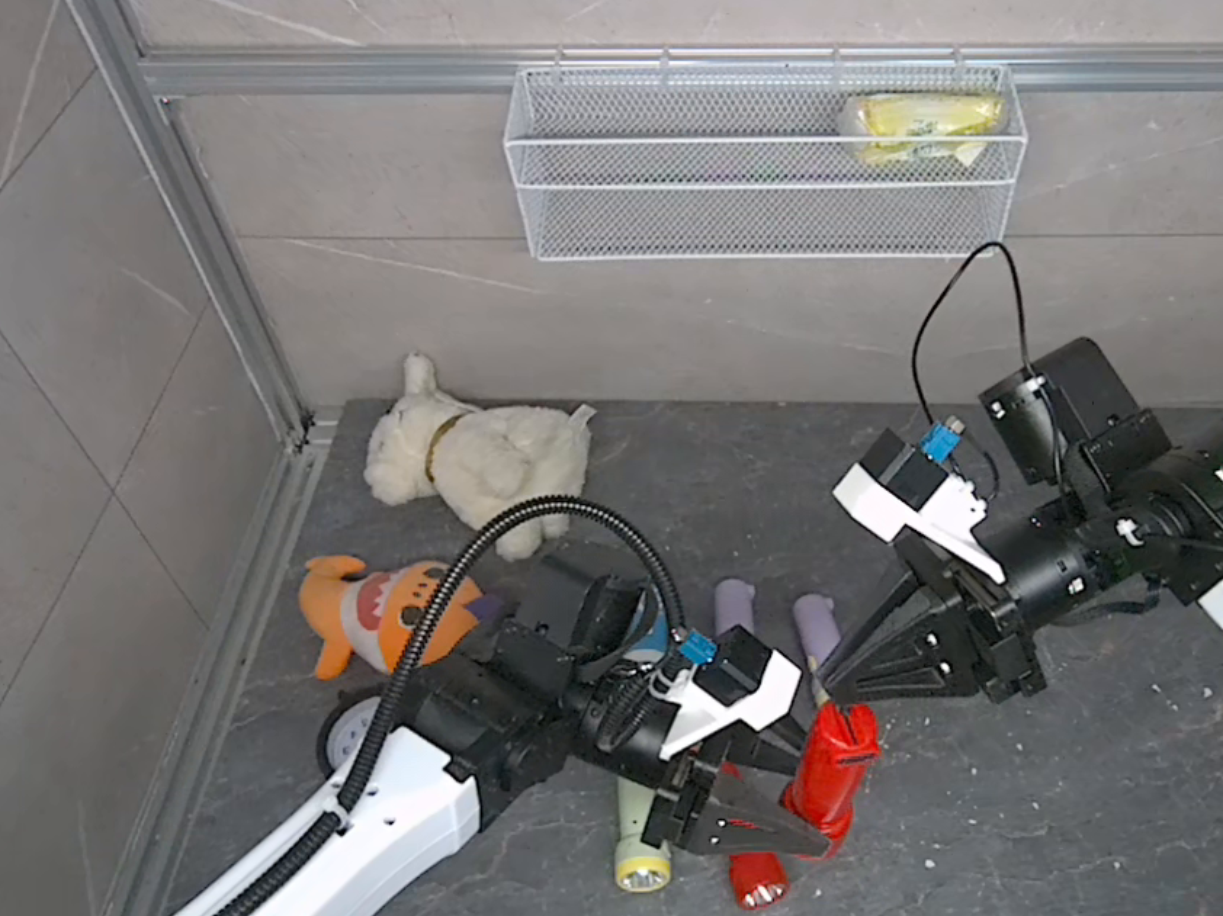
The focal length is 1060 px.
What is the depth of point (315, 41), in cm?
92.7
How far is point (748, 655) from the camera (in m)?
0.560
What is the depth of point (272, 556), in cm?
113.5
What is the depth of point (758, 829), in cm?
59.0
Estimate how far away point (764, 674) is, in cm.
55.7
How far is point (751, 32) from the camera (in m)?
0.921
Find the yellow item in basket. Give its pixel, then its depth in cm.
(901, 125), 86.4 cm
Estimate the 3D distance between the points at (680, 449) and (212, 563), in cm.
51.2
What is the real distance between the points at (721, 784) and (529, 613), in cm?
14.4
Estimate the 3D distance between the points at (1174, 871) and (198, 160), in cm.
110.0
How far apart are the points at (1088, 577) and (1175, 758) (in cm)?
49.6
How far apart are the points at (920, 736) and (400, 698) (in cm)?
56.9
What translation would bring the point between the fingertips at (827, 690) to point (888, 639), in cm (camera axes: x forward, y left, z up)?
-2.3, -3.0, 3.0
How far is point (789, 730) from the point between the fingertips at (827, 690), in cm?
6.8
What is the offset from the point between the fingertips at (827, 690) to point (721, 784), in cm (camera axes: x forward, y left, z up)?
1.8, 5.8, -5.6
